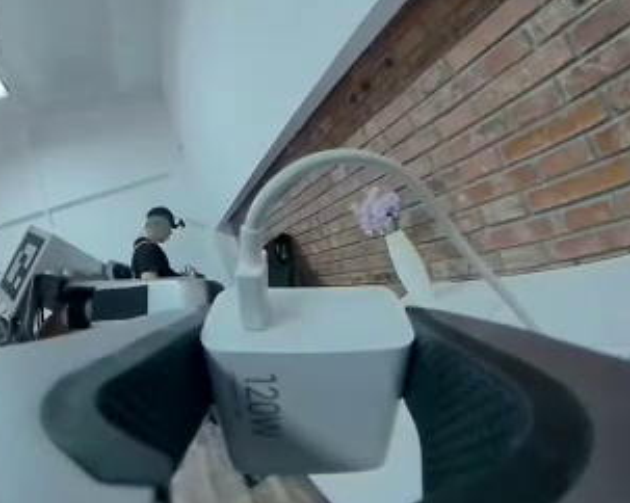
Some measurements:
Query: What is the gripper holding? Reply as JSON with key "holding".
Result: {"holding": "white charger block"}
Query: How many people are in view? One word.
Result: One
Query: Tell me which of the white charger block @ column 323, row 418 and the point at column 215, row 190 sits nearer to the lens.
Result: The white charger block @ column 323, row 418
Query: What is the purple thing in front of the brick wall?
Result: It is a bunch of purple flowers in a white vase.
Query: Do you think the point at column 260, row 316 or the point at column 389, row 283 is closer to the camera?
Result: The point at column 260, row 316
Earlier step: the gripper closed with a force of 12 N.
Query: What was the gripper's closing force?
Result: The gripper closed with a force of 12 N.
